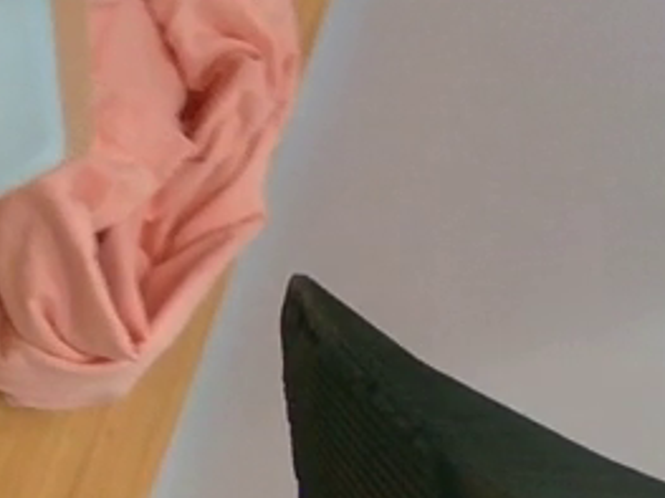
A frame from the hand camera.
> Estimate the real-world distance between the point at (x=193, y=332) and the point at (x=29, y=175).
approx. 53.5 cm
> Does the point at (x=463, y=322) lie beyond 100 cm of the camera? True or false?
false
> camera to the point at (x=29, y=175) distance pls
approx. 24.9 cm
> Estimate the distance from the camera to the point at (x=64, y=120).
approx. 25.3 cm
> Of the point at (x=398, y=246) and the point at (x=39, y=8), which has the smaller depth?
the point at (x=39, y=8)
